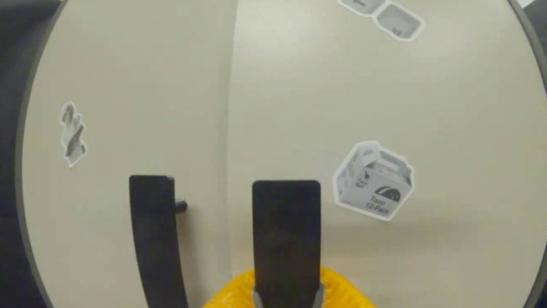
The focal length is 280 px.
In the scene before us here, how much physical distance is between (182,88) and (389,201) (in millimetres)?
163

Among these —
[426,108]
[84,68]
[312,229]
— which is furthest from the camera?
[84,68]

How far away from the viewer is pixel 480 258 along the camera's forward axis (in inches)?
5.21

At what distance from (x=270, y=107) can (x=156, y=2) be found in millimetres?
169

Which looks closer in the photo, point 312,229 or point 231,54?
point 312,229

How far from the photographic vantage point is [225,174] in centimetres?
16.9

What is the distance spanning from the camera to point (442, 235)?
14.0cm

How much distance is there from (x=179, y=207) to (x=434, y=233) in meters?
0.165

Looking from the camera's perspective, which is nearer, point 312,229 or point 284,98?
point 312,229

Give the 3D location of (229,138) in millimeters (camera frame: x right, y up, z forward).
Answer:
(-29, 12, 171)

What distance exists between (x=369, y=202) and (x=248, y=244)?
0.082 meters

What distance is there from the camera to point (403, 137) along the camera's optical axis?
150mm

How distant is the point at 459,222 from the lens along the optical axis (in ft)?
0.454

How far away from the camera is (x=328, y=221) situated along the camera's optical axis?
153mm

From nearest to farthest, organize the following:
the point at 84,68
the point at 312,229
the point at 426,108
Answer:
the point at 312,229
the point at 426,108
the point at 84,68

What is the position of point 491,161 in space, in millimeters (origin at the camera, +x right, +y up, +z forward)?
(147, -4, 138)

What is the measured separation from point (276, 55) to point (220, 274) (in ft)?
0.566

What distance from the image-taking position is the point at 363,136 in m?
0.155

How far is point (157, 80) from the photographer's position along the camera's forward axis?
184 mm

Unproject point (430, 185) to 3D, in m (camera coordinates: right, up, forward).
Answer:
(0.096, -0.022, 0.144)

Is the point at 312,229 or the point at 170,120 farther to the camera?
the point at 170,120

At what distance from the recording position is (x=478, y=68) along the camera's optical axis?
144mm

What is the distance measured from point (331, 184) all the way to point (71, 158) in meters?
0.215
